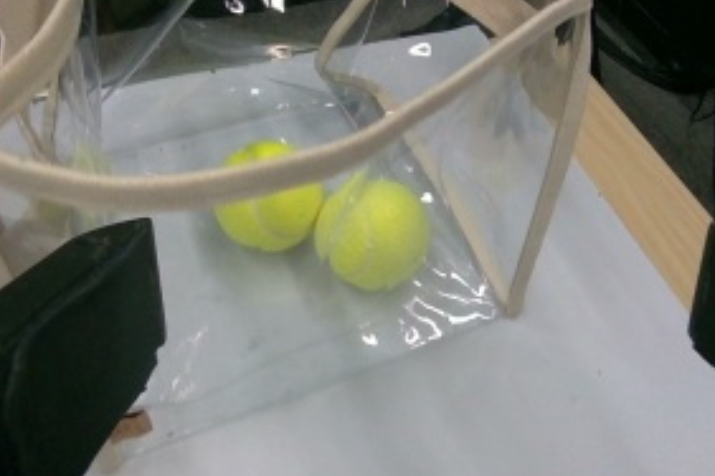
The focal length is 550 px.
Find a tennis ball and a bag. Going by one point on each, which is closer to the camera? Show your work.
Tennis ball: at (371, 236), depth ≈ 30.0 cm
Bag: at (356, 34), depth ≈ 38.4 cm
Compare the depths: 30.0 < 38.4
Closer to the camera: tennis ball
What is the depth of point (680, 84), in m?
1.474
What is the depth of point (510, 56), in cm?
18.0
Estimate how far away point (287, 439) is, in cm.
29.2
